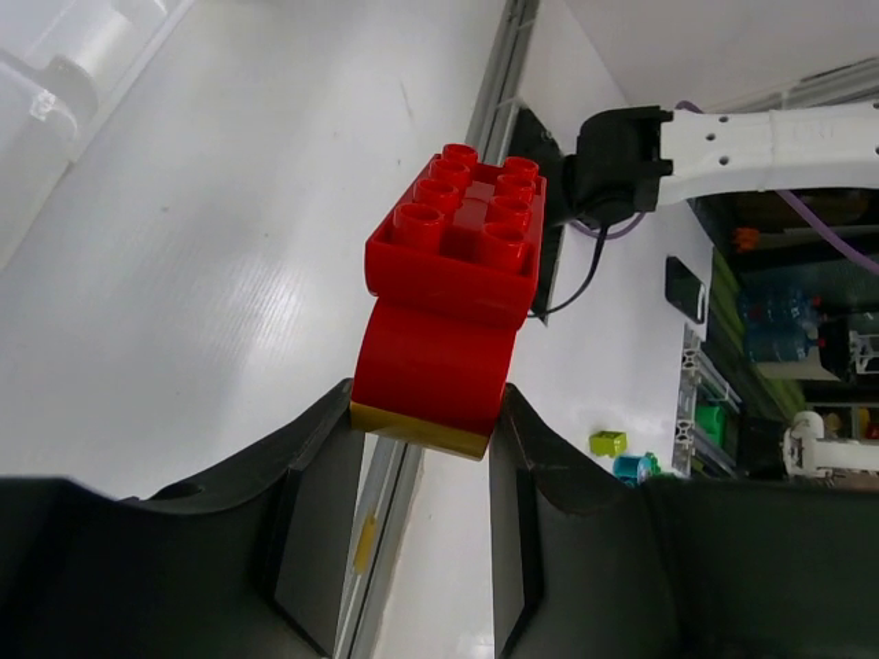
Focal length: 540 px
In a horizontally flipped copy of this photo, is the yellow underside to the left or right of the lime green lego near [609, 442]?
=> right
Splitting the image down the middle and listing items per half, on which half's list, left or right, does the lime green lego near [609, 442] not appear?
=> left
